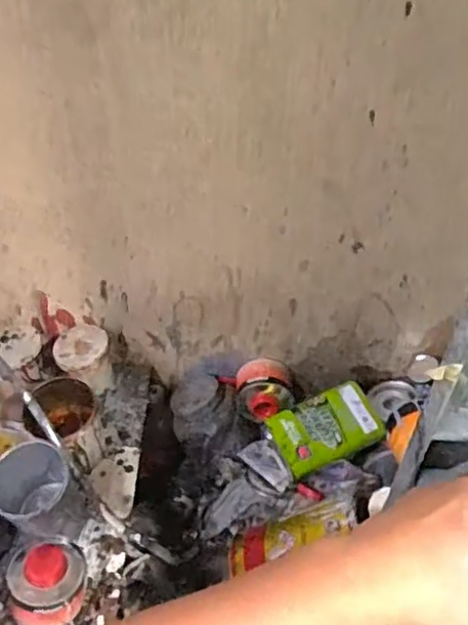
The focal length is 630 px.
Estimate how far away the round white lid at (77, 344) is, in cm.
102.7
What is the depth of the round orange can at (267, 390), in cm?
106.4
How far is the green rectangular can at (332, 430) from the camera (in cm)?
104.9
